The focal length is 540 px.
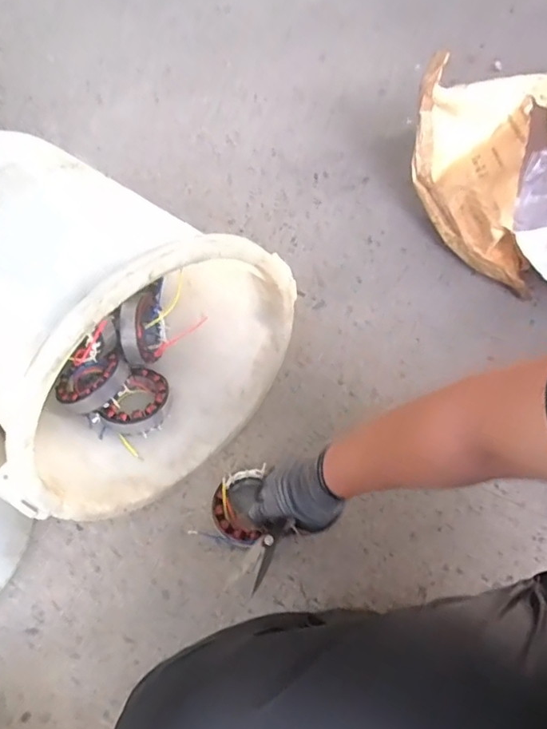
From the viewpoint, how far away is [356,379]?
3.059 ft

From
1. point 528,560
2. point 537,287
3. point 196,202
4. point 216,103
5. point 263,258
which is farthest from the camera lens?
point 216,103

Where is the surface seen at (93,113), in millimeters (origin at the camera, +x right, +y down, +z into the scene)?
(-432, -601, 1348)

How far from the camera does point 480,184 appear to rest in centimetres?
98.7

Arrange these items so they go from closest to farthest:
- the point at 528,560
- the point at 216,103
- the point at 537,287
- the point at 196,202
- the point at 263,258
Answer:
1. the point at 263,258
2. the point at 528,560
3. the point at 537,287
4. the point at 196,202
5. the point at 216,103

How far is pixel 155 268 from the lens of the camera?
1.818ft

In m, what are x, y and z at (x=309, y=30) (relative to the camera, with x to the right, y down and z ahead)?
(0.095, -0.878, 1.482)

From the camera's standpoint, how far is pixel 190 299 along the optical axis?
2.978ft

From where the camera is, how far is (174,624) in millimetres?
735

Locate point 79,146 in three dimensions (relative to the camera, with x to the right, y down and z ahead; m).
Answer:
(-0.458, -0.512, 1.318)

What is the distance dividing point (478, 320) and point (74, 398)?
2.370ft

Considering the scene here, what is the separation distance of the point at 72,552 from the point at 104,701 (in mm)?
208

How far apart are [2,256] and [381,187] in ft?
2.73

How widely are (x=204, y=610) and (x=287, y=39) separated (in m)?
1.39

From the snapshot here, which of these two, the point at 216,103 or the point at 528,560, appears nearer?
the point at 528,560

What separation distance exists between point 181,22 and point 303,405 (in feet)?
4.27

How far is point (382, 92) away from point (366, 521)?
1129mm

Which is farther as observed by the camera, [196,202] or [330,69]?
[330,69]

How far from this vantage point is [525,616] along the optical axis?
39.3cm

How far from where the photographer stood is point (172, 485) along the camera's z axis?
2.644 feet

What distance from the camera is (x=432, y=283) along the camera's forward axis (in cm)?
104.2

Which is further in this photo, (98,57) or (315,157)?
(98,57)

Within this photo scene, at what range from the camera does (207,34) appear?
58.18 inches
